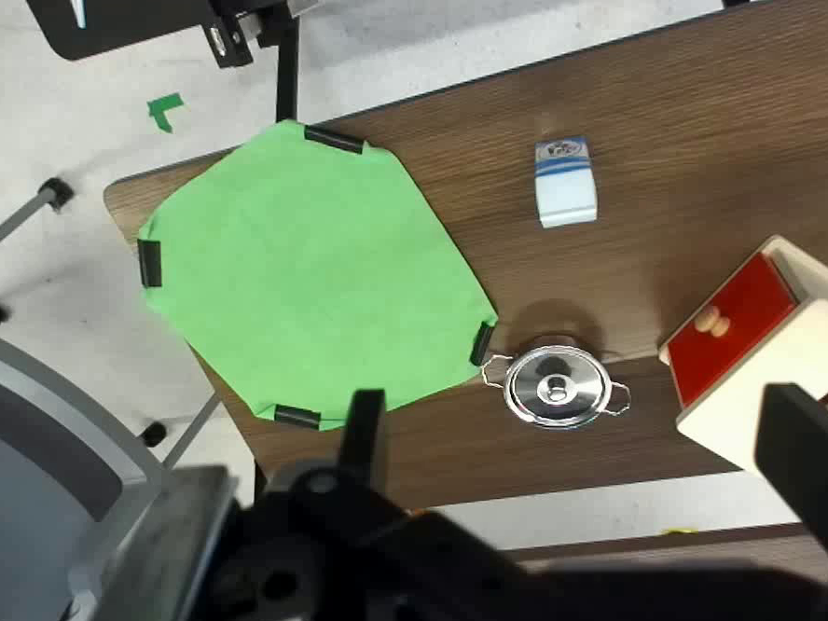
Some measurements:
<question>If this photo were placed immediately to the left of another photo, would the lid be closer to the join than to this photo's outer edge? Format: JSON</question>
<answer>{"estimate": "yes"}</answer>
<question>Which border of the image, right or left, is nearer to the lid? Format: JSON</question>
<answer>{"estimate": "right"}</answer>
